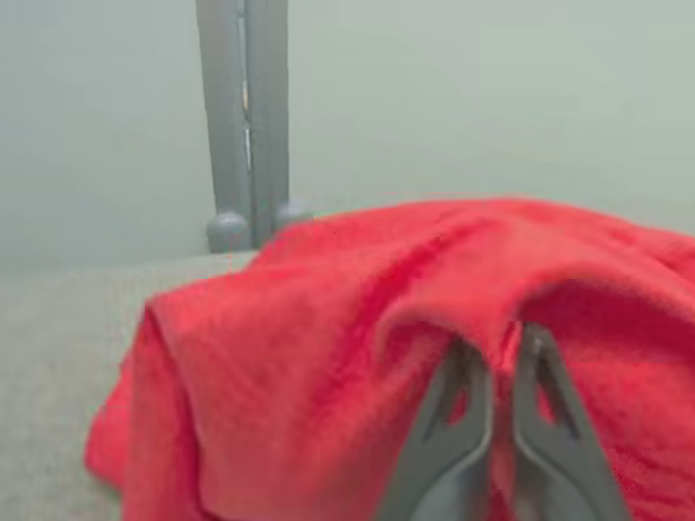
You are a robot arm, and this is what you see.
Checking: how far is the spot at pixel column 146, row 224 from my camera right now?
67.2 centimeters
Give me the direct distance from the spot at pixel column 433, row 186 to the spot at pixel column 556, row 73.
18.7 centimeters
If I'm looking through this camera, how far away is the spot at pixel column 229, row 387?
13.9 centimeters
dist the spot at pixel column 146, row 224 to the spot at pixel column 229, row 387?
56.0 centimeters
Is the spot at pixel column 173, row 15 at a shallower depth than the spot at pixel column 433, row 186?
yes
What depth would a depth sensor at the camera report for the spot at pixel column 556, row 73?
70.7 centimeters
